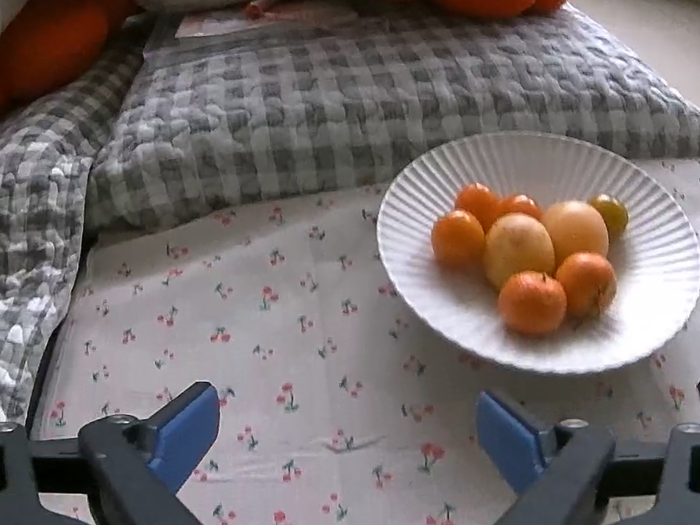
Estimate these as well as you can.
Moving the white ribbed plate at (657, 264) horizontally to reach the cherry-print cloth at (346, 416): right or left? Left
For grasp planning: is the width of the orange tomato at (457, 235) more than 1.4 cm? Yep
Which direction, right or left, gets the orange tomato at (457, 235) over to the cherry-print cloth at (346, 416)? Left
On screen, must the cherry-print cloth at (346, 416) move down or up to reach the white ribbed plate at (657, 264)? Up
Picture-wise, does getting the orange tomato at (457, 235) to the cherry-print cloth at (346, 416) require moving it down or up? Down
